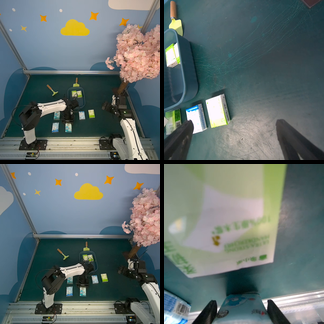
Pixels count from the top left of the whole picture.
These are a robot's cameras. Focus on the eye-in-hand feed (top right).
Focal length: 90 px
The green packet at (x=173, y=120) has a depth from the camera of 31 centimetres.
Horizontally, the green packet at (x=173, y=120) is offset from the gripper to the left.
